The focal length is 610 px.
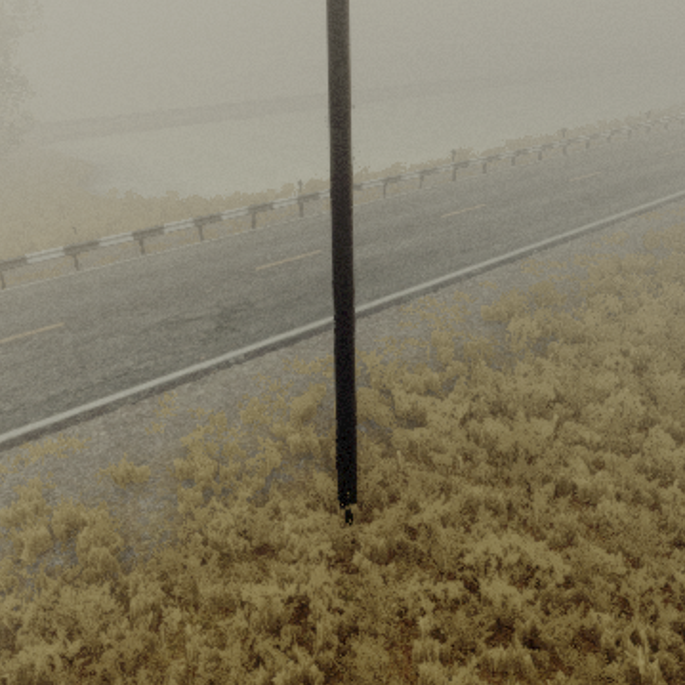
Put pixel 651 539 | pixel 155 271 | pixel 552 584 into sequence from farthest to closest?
pixel 155 271 > pixel 651 539 > pixel 552 584

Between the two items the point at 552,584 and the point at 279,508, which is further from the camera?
the point at 279,508

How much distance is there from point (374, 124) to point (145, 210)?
28.9 meters

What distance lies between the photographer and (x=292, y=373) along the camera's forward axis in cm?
1238

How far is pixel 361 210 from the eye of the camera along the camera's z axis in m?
21.9

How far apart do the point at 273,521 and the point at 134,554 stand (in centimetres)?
190

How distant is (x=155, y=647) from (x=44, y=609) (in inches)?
61.2

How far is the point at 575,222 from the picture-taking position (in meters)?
20.1

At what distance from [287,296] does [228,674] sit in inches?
371

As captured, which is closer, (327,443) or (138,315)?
(327,443)

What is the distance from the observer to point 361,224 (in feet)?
66.5

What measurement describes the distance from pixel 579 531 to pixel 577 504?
718 mm

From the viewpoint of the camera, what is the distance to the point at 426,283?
15948 millimetres

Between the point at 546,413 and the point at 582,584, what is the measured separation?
12.8 feet

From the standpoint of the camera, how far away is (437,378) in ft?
38.2

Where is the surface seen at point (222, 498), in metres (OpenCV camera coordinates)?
(-1.78, 2.20, 9.35)

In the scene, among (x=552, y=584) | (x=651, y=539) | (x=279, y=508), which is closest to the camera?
(x=552, y=584)

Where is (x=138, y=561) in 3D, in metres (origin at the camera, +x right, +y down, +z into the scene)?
(-2.73, 2.81, 8.54)

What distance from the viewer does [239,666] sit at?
270 inches

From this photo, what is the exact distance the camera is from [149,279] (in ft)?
53.6

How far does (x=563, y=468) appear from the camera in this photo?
969 centimetres

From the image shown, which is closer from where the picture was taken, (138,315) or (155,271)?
(138,315)
